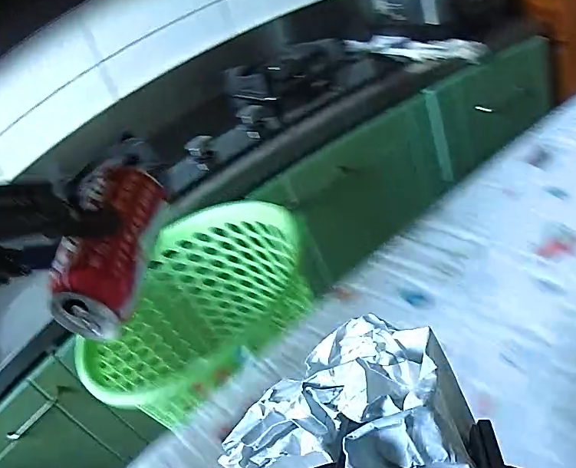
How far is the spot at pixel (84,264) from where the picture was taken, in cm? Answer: ~27.7 centimetres
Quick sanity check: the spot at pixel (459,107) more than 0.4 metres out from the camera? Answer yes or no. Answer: Yes
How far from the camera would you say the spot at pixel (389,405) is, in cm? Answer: ~9.9 centimetres
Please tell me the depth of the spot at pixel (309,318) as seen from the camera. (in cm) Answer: ~37.6 centimetres
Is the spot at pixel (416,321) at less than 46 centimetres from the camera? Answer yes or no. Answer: Yes
